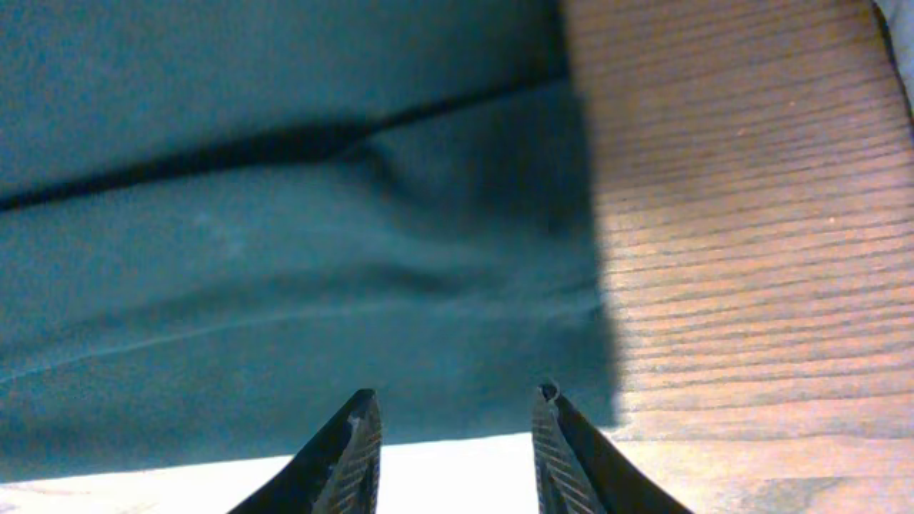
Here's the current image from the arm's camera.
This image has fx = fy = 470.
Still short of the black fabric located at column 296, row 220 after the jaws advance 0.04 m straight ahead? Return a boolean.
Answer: True
